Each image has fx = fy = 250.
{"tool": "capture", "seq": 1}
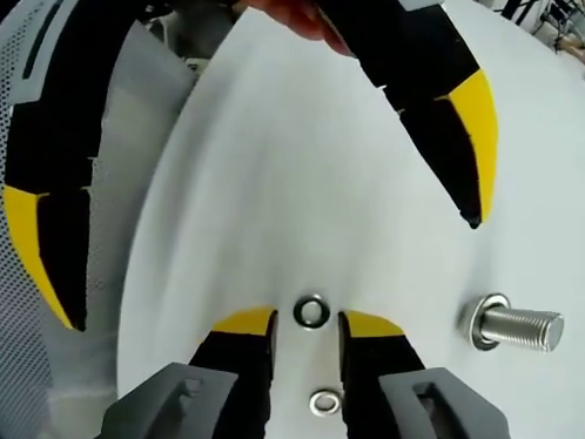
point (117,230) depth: 14.1 centimeters
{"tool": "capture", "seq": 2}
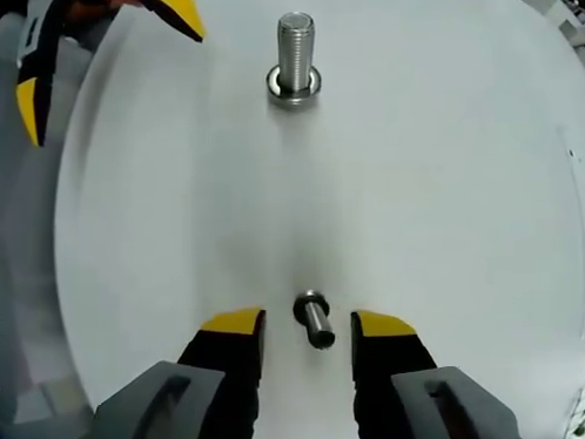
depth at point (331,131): 16.0 centimeters
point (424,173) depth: 15.5 centimeters
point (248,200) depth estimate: 15.2 centimeters
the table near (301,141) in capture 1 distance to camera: 14.8 centimeters
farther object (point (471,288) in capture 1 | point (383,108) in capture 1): Point (383,108) in capture 1
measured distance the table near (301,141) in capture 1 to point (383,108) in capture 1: 6.3 centimeters
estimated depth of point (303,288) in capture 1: 13.0 centimeters
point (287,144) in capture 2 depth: 15.8 centimeters
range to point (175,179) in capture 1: 14.8 centimeters
